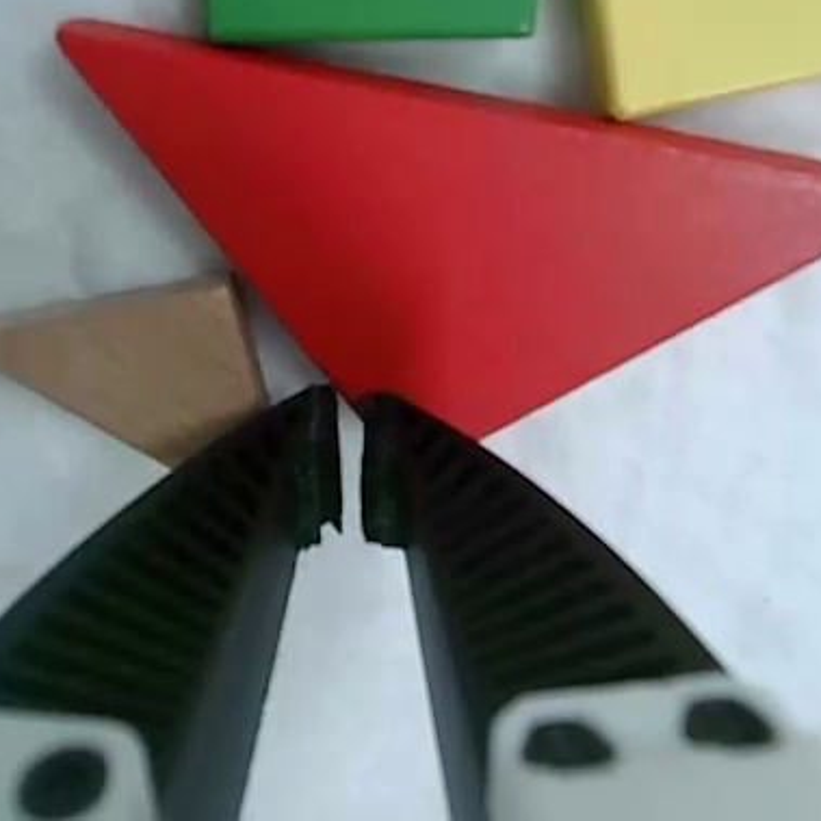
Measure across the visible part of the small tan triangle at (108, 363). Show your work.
Real size ≈ 1.9 cm
Endpoints: (97, 298), (123, 441)
Apparent size = √((123 − 97)² + (441 − 298)²) = 145 px
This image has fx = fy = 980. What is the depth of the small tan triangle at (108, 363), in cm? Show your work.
Depth = focal length × real size ÷ apparent size = 980 × 1.9 ÷ 145 = 12.8 cm
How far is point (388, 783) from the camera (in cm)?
14.8
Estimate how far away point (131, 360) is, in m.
0.120
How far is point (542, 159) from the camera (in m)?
0.105
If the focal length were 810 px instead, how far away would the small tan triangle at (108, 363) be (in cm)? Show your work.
Depth = focal length × real size ÷ apparent size = 810 × 1.9 ÷ 145 = 10.6 cm
